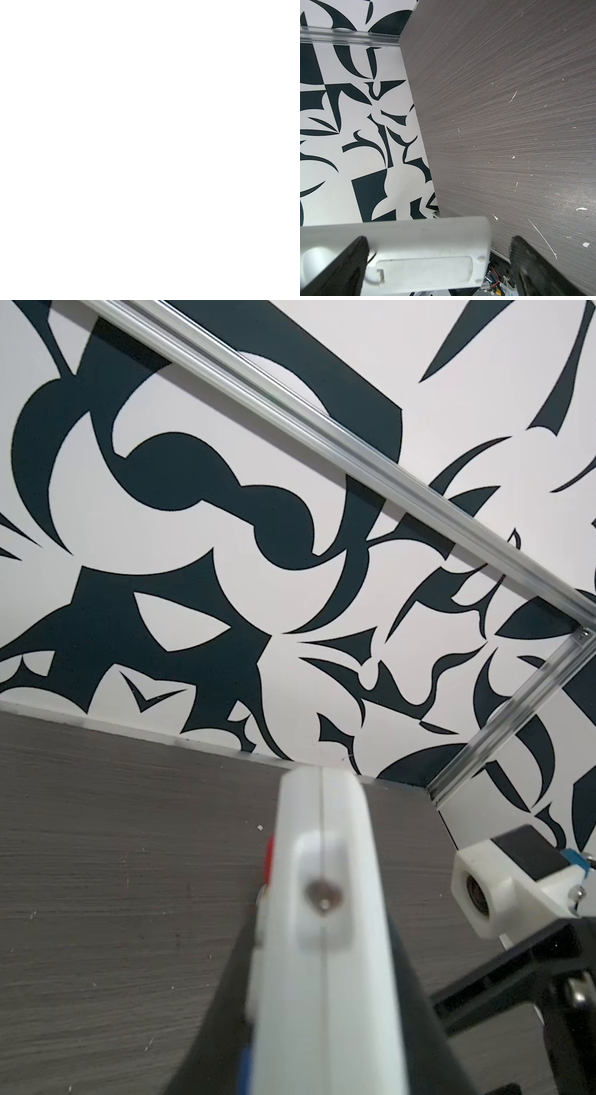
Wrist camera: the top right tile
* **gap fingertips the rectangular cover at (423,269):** 2.3 cm.
